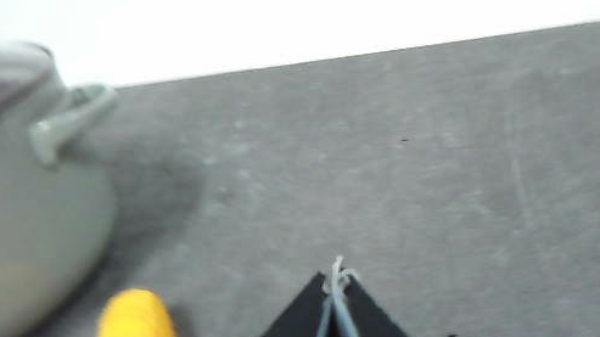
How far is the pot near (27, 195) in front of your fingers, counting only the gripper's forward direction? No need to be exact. Around 18 centimeters.
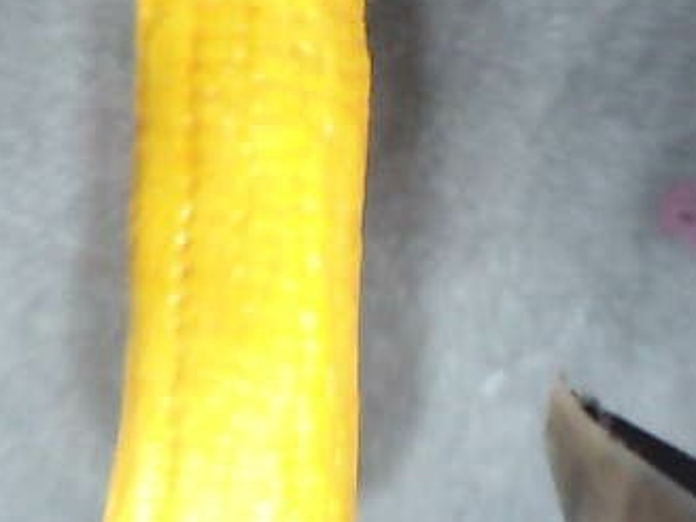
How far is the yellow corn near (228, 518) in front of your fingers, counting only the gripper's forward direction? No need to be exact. Around 1 centimeter.
